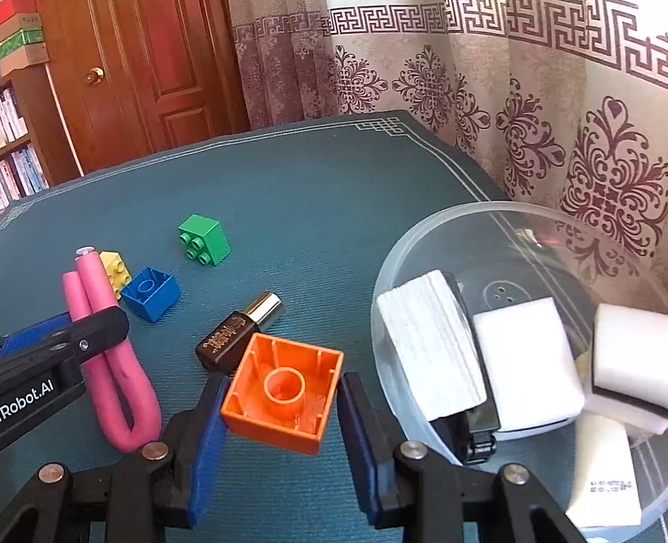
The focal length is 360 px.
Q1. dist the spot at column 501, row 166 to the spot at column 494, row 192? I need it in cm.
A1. 3.7

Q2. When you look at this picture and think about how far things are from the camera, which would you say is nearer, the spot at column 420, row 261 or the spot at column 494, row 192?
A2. spot at column 420, row 261

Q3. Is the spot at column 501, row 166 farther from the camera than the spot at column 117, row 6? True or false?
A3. False

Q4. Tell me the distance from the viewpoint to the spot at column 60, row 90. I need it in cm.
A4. 95.9

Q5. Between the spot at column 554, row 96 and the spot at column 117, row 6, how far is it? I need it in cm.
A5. 141.1

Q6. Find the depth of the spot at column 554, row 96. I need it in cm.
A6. 23.5

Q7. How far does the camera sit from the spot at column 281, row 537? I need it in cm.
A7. 12.4

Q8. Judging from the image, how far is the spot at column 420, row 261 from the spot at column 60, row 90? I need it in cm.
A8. 151.6

